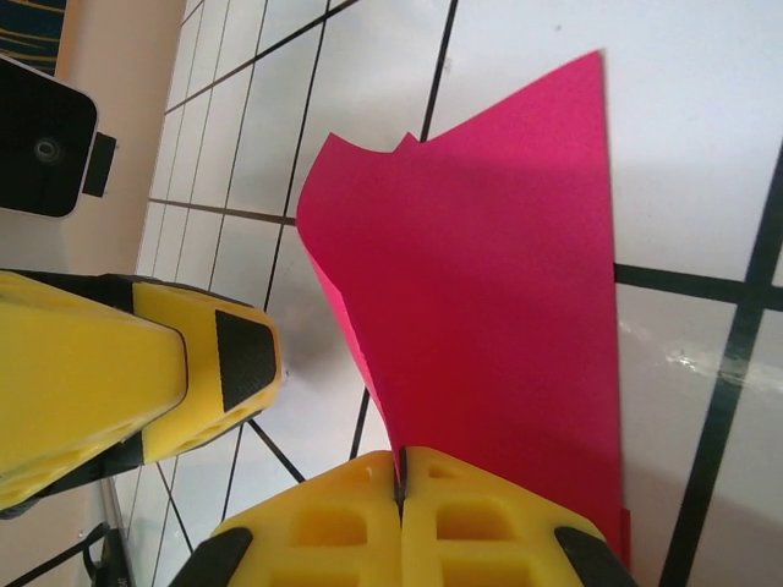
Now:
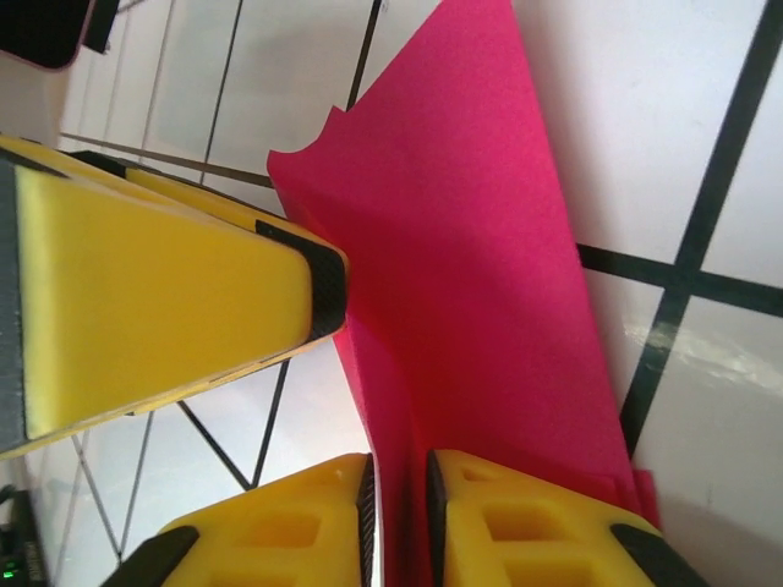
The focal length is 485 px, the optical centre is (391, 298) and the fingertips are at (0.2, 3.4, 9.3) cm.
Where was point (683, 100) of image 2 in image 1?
[738, 131]
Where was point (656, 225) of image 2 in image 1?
[723, 247]
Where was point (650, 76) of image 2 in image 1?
[704, 112]
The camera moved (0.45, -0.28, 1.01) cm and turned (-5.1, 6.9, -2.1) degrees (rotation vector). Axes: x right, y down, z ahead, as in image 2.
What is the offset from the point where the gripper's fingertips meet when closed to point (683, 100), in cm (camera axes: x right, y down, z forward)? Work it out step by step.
In image 1: (738, 131)
Lens distortion: small, but the point shifts too little to triangulate reliably
Depth by eye ≈ 7.8 cm
Right of the camera = (x - centre x) * depth / focal length = (683 - 391) * 7.8 / 485 = 4.7 cm
Down from the camera = (y - centre y) * depth / focal length = (100 - 298) * 7.8 / 485 = -3.2 cm
From the fingertips = (right, down, depth) - fingertips = (4.7, -3.2, 7.8) - (0.2, 3.4, 9.3) = (4.5, -6.6, -1.5) cm
Between the fingers? no
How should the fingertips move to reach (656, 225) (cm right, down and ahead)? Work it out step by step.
In image 1: (723, 247)
Lens distortion: small
Without the rotation = (723, 247) rotated by (5.1, -6.9, 2.1) degrees = (649, 219)
Shift in x = 649 - 656 = -7 px, too small to triangulate
Depth by eye ≈ 7.9 cm
Right of the camera = (x - centre x) * depth / focal length = (656 - 391) * 7.9 / 485 = 4.3 cm
Down from the camera = (y - centre y) * depth / focal length = (225 - 298) * 7.9 / 485 = -1.2 cm
From the fingertips = (right, down, depth) - fingertips = (4.3, -1.2, 7.9) - (0.2, 3.4, 9.3) = (4.1, -4.6, -1.4) cm
Between the fingers? no
